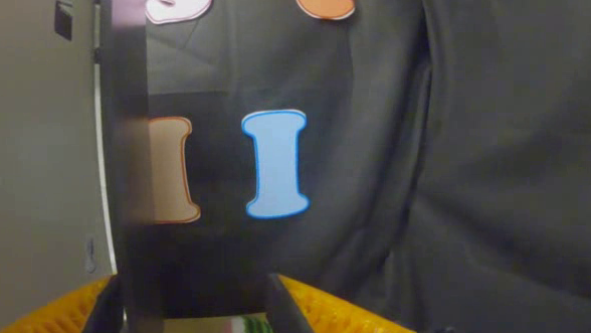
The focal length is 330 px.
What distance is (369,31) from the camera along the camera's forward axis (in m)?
0.765

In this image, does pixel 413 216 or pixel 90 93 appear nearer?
pixel 90 93

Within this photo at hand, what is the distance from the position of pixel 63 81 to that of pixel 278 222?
2.234 ft

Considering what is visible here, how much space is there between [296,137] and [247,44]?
11.11 inches

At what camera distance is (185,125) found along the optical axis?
2.443 feet

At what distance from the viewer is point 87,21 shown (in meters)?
0.262

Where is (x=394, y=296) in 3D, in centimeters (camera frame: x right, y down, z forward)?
(32.6, 44.1, 90.3)

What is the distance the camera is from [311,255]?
0.866m

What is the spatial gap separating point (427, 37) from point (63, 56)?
0.823 m

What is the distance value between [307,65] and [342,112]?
155 millimetres

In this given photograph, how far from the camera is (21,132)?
0.534 ft

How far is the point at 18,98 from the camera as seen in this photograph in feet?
0.516

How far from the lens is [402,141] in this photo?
0.823 meters

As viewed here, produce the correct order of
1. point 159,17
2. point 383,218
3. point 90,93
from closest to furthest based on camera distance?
point 90,93 < point 159,17 < point 383,218

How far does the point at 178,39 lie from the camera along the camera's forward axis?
716mm

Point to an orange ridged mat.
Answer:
[343, 328]

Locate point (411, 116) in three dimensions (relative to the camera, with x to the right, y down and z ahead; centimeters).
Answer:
(30.6, -13.9, 80.8)
